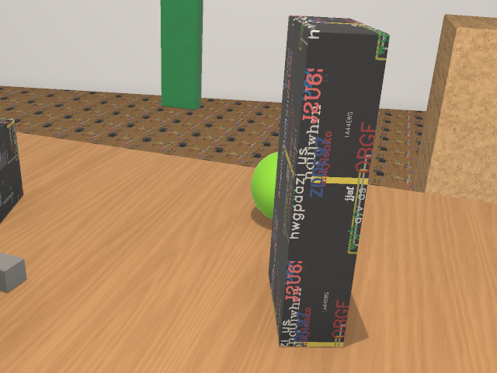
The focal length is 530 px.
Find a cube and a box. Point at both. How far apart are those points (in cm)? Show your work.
Cube: at (11, 271), depth: about 34.2 cm
Box: at (322, 173), depth: about 26.8 cm
Offset in the image plane: about 20.1 cm
Depth offset = 34.2 - 26.8 = 7.4 cm
Distance = sqrt(offset in the image plane^2 + depth offset^2) = sqrt(20.1^2 + 7.4^2) = 21.4 cm
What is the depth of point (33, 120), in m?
2.876
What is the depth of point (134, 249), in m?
0.403
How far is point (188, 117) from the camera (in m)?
3.089
